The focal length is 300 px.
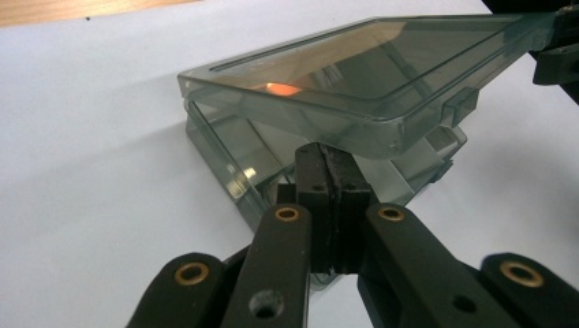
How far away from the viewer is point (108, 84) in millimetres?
195

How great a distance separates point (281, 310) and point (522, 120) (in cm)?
47.2

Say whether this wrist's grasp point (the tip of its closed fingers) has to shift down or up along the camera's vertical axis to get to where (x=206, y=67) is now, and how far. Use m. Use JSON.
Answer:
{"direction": "up", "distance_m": 0.074}

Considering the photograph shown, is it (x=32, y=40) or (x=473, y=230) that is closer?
(x=32, y=40)

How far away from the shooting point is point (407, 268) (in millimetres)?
56

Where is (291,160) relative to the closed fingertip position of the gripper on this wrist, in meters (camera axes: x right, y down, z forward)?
(-0.008, -0.005, 0.109)

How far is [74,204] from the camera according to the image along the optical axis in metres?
0.16

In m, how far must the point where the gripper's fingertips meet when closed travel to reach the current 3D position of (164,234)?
0.11

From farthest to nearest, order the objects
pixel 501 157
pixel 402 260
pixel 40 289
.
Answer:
pixel 501 157 > pixel 40 289 > pixel 402 260

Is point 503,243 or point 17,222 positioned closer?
point 17,222

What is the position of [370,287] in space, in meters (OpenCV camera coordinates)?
(0.020, 0.031, 0.074)

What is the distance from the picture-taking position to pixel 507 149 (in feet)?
1.15

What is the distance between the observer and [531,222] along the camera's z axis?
311 millimetres

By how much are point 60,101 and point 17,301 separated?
11.0cm

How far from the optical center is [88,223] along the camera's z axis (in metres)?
0.16

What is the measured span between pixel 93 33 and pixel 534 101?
0.54 m

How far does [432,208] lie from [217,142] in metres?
0.20

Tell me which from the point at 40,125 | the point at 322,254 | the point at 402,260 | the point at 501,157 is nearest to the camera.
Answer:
the point at 402,260

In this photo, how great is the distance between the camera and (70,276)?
14.6 cm

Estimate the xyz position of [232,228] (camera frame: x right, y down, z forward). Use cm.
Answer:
(-3.6, 4.1, 18.8)

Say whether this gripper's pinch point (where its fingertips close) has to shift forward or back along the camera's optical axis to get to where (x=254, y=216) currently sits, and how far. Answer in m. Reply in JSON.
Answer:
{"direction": "forward", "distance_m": 0.074}

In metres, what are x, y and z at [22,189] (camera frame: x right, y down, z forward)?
(-0.139, 0.013, 0.153)

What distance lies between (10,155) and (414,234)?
0.658 feet

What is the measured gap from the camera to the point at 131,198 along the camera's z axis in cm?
17.2

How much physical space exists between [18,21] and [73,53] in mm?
60

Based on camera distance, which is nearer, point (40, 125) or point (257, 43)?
point (40, 125)

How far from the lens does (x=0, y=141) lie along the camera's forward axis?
0.16m
